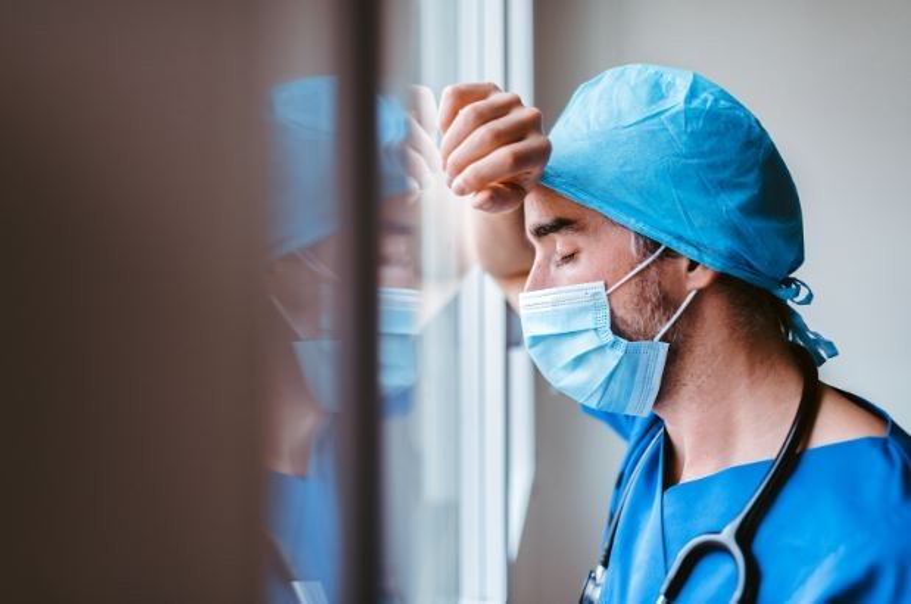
Question: What does the blue surgical cap near (x=686, y=177) measure lengthwise?
Answer: 29 cm

Question: Looking at the surgical face mask near (x=593, y=346), how wide is it?
Answer: 14 cm

Question: Give an estimate of the distance between the blue surgical cap near (x=686, y=177) and the surgical face mask near (x=593, y=346).
Answer: 16 cm

Question: How far is the surgical face mask near (x=593, y=346) from where the picture was taken?
Answer: 87 cm

